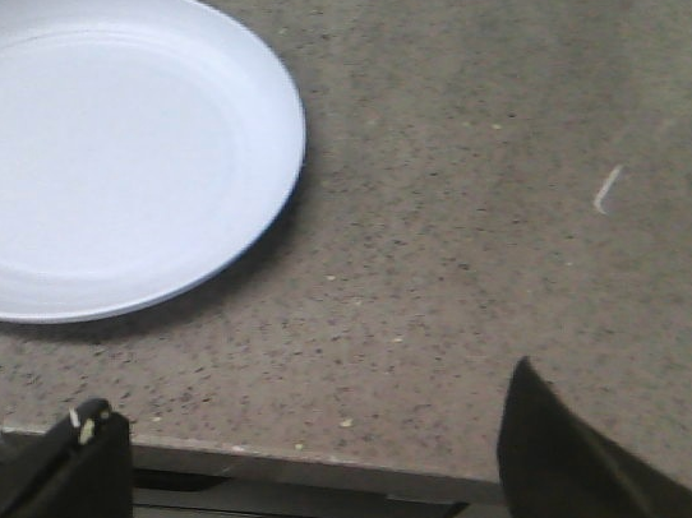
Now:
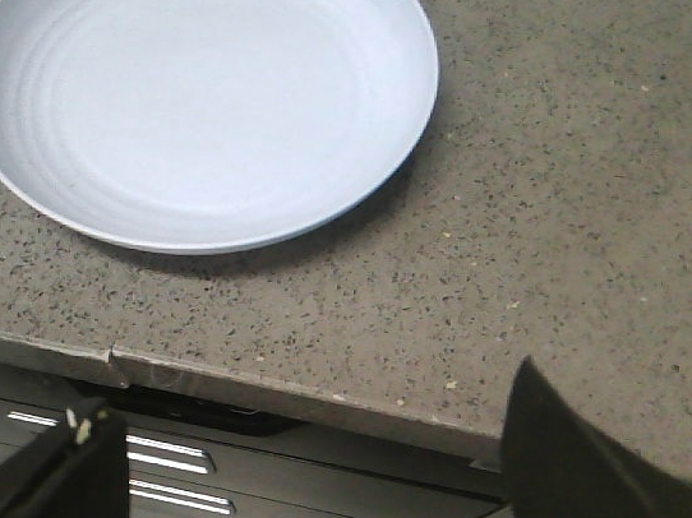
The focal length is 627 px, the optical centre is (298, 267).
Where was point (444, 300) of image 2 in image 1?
[334, 341]
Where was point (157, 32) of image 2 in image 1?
[31, 101]
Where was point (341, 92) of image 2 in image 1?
[220, 149]
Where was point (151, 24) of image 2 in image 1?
[24, 94]
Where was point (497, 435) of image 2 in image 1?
[395, 466]
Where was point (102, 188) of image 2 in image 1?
out of view
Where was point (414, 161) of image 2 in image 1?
[293, 209]
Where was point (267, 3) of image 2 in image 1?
[142, 67]
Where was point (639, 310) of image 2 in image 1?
[509, 331]
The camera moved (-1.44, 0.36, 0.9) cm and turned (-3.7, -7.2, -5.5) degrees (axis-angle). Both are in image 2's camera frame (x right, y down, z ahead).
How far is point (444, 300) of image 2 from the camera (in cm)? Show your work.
In image 1: (334, 341)
Lens distortion: small
Without the rotation = (334, 341) rotated by (3.7, 7.2, 5.5) degrees = (408, 308)
Disparity in x = 408 − 444 = -36 px
Pixels from centre = 408 − 298 = 110 px
Depth = (focal length × move right − pixels from centre × move ahead) ÷ disparity = (627 × (-1.44) − 110 × 0.9) ÷ (-36) = (-902.88 − 99) ÷ (-36) = -1001.88 ÷ (-36) = 27.8 cm
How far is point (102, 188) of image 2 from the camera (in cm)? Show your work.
In image 1: out of view, so can't triangulate
Depth ≈ 29.9 cm
